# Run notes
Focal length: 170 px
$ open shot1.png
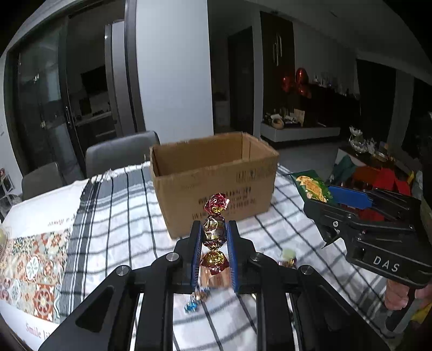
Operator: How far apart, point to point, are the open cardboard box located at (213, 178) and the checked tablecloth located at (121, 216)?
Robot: About 28.7 centimetres.
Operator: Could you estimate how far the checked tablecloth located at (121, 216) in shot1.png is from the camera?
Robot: About 38.8 centimetres.
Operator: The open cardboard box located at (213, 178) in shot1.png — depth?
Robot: About 27.0 centimetres.
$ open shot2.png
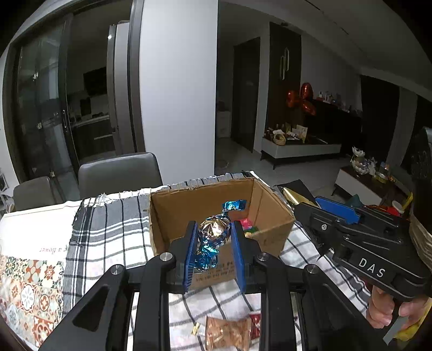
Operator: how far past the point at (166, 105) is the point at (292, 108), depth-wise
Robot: About 114.7 centimetres.
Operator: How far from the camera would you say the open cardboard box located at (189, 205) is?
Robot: About 34.3 centimetres.
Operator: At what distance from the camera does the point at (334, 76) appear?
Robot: About 219.2 centimetres.
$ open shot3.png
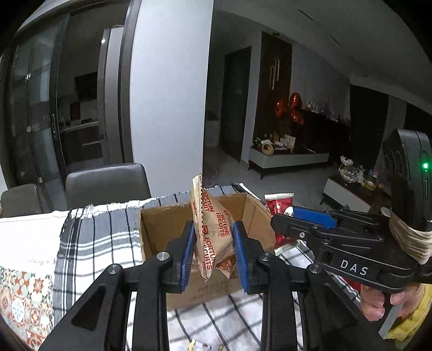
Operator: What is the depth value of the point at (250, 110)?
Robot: About 243.2 centimetres.
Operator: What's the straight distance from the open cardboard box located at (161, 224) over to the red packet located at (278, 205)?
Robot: About 23.0 centimetres.
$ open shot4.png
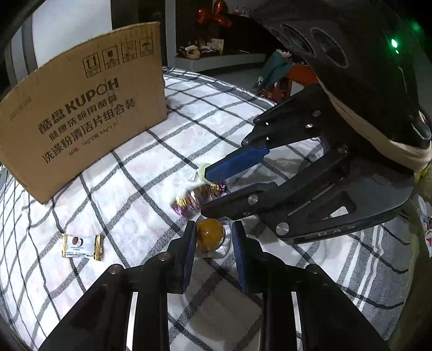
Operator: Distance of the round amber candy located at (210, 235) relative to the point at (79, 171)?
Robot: About 18.8 centimetres.
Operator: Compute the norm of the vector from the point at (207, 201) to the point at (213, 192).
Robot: About 1.0 centimetres.
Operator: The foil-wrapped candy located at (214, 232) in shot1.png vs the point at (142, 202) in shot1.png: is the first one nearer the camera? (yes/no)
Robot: Yes.
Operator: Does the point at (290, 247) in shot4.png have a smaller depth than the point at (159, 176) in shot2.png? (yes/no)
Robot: Yes.
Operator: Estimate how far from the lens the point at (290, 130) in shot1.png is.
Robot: About 222.5 centimetres.
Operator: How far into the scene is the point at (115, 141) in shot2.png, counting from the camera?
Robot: About 133.9 centimetres.
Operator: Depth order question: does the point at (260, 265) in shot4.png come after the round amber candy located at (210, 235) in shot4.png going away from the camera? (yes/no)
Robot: No.
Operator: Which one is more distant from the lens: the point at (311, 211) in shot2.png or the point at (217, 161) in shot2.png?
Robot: The point at (217, 161) in shot2.png.
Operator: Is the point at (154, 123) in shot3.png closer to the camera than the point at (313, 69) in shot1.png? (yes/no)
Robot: Yes.
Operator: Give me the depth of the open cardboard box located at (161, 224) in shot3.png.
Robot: About 31.1 centimetres.
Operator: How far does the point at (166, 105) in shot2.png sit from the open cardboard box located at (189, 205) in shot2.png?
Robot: About 106.2 centimetres.
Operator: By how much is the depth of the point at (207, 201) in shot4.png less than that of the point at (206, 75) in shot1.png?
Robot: 103.2 centimetres.
